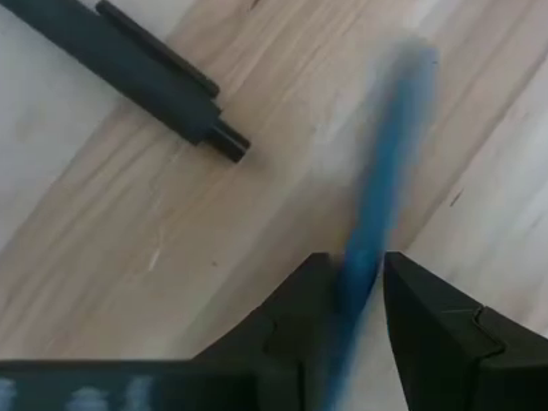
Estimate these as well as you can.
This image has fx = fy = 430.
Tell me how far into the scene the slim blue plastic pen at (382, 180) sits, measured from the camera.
0.111 meters.
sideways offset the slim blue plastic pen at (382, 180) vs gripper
0.007 meters right.
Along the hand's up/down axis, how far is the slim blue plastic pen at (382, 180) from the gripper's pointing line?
0.020 meters up.
